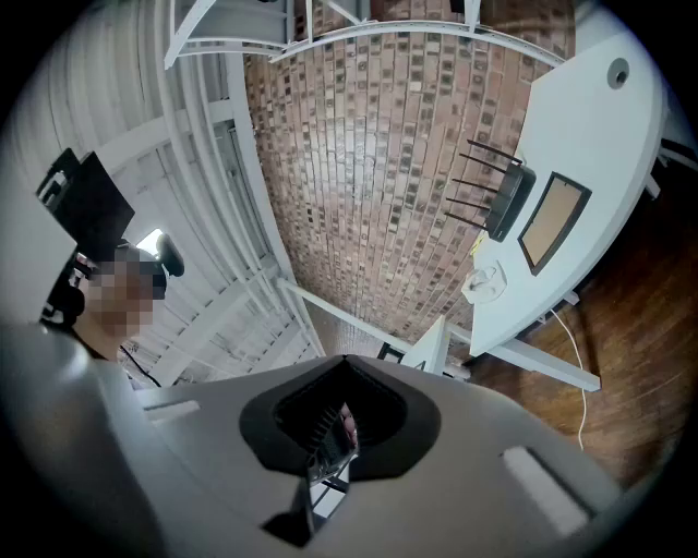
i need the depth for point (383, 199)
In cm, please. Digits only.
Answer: 87.5
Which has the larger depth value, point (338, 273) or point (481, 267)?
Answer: point (338, 273)
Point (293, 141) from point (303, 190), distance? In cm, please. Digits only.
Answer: 34.9
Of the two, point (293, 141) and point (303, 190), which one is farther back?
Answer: point (303, 190)
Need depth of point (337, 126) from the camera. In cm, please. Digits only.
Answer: 70.3
